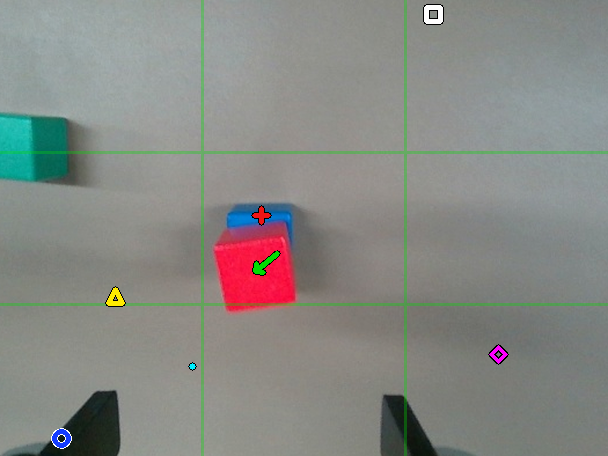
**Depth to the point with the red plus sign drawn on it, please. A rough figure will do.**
0.34 m or so.

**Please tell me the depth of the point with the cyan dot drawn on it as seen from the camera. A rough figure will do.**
The point with the cyan dot drawn on it sits about 0.43 m away.

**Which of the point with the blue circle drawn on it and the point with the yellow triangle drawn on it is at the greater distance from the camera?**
Farther: the point with the yellow triangle drawn on it

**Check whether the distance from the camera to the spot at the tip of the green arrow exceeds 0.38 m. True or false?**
False.

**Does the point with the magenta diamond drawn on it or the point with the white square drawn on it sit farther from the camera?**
Looks like the point with the magenta diamond drawn on it.

